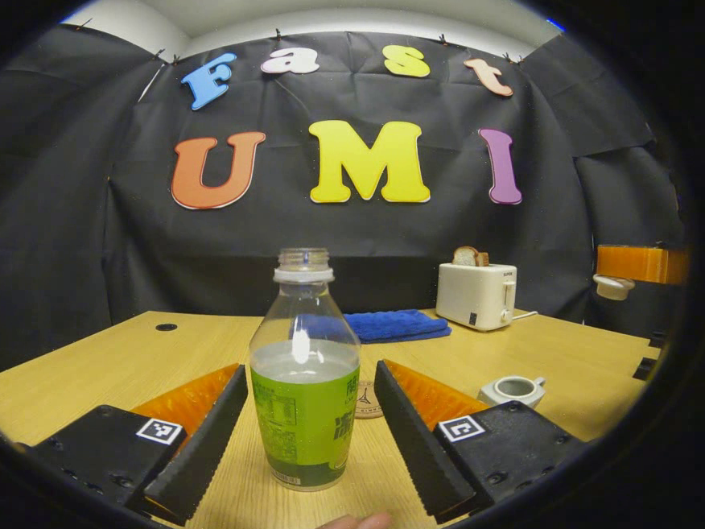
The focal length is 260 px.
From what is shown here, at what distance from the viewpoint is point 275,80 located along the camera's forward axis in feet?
2.089

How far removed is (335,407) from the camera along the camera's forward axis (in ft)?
0.359

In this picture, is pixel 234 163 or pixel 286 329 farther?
pixel 234 163

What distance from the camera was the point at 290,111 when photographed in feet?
2.118

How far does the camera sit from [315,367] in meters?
0.108

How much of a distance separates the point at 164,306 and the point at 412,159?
87.8 centimetres

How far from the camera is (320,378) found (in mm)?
106

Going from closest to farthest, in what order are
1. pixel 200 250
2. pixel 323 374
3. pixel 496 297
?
pixel 323 374
pixel 496 297
pixel 200 250

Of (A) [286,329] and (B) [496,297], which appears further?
(B) [496,297]

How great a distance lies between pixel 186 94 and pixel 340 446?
1.121 meters

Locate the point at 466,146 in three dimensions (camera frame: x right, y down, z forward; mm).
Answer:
(389, -426, 700)

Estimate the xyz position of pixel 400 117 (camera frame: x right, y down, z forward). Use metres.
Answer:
(0.171, -0.512, 0.676)

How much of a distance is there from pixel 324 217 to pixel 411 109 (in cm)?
51.7

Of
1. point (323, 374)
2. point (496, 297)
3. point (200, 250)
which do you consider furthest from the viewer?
point (200, 250)

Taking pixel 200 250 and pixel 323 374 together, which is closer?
pixel 323 374

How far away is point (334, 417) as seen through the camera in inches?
4.31

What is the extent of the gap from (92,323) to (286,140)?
2.824ft

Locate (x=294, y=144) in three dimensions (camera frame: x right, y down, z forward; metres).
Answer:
(-0.150, -0.388, 0.646)

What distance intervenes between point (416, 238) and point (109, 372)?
73.4 centimetres

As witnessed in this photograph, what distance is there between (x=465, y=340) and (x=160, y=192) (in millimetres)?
894

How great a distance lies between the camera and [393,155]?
2.193ft

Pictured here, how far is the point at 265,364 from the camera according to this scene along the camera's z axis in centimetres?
10.9

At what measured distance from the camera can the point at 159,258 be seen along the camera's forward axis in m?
0.578
